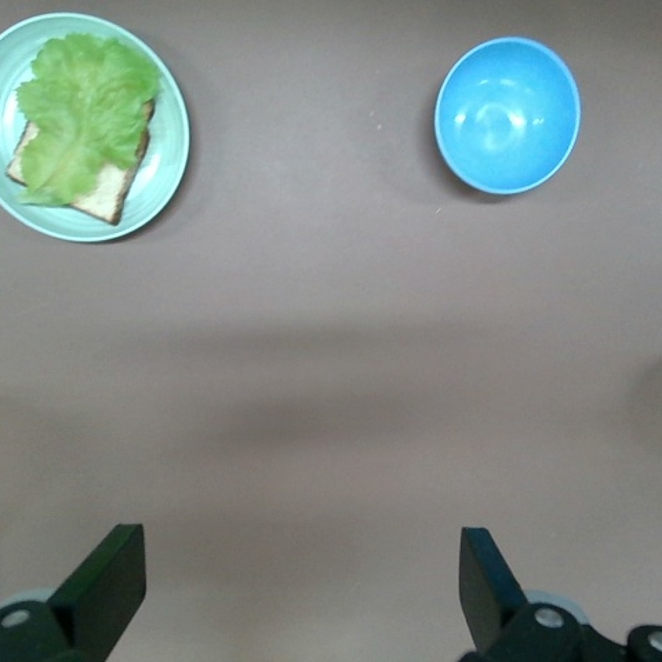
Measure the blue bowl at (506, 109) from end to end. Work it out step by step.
Real size ≈ 13.8 cm
Edge pixels: (507, 37), (507, 193)
Apparent size = 193 - 37 = 156 px
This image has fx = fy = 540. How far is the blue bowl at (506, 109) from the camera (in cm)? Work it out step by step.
Distance from the camera = focal length × real size / apparent size = 540 × 13.8 / 156 = 47.8 cm
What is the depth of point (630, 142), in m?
0.54
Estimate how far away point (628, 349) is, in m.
0.58
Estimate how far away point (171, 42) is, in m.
0.50
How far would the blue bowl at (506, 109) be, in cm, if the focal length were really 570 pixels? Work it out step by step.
Distance from the camera = focal length × real size / apparent size = 570 × 13.8 / 156 = 50.4 cm
